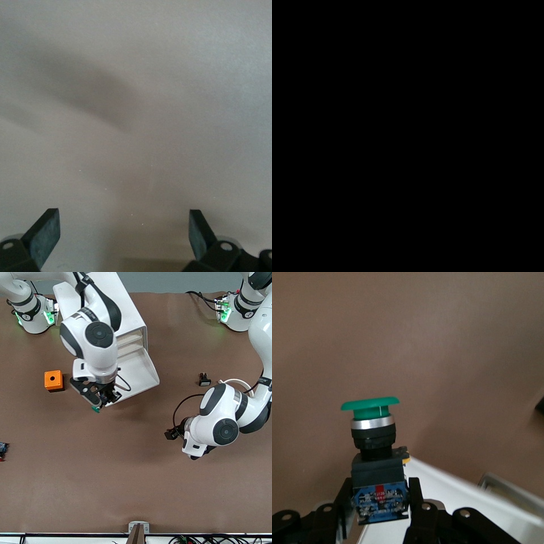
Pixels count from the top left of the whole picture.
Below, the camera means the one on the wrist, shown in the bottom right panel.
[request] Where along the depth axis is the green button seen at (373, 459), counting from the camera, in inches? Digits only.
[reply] 5.3
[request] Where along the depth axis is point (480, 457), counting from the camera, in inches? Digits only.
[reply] 14.6
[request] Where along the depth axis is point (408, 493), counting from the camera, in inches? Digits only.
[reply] 5.4
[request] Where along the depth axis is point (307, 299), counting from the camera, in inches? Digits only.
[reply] 13.4
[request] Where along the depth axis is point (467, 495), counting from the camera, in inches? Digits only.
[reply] 11.2
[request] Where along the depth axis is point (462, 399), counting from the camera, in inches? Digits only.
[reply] 14.4
